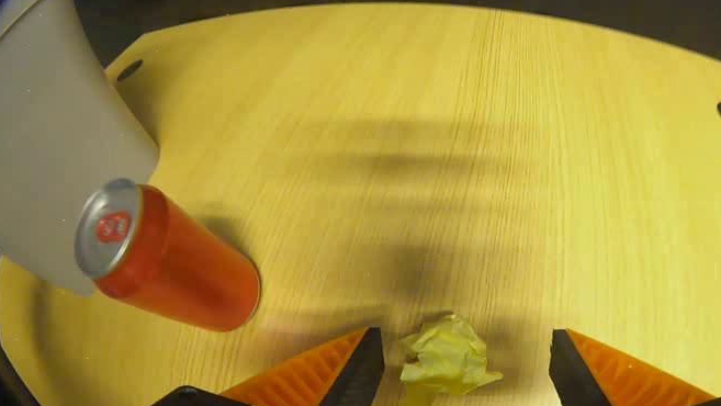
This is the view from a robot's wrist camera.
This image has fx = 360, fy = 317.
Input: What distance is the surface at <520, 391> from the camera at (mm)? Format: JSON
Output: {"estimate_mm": 147}
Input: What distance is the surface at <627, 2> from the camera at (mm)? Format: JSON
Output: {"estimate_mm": 233}
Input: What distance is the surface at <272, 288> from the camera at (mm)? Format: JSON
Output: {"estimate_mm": 211}
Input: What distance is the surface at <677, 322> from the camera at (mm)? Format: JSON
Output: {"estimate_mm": 134}
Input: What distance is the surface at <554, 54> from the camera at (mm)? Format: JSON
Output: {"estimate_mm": 268}
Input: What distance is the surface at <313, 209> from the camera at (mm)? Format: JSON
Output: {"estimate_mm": 233}
